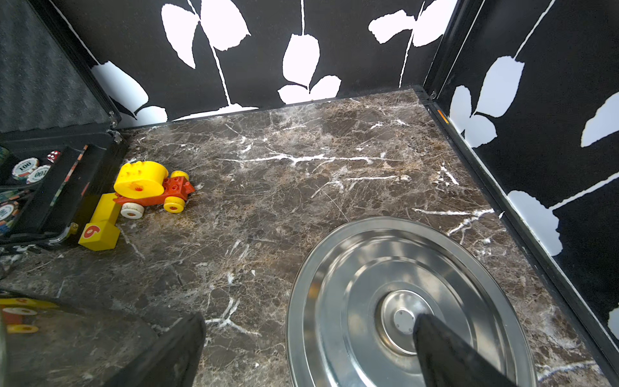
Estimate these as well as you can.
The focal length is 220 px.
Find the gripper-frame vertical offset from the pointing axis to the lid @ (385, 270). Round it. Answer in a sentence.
For the arm to point straight at the lid @ (385, 270), its up/down shift in the gripper frame is 11 centimeters down.

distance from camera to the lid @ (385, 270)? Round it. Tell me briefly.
Somewhere near 27 centimeters.

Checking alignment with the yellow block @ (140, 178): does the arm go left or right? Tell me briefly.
The yellow block @ (140, 178)? left.

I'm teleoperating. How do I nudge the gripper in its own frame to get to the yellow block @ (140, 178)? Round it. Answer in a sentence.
The gripper should go 23 centimeters left, 2 centimeters down and 22 centimeters forward.

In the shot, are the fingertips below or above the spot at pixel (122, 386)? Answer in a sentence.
The fingertips appear above the spot at pixel (122, 386) in the shot.

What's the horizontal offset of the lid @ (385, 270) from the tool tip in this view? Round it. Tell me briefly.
Looks like 10 centimeters right.

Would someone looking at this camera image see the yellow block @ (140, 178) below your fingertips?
No.

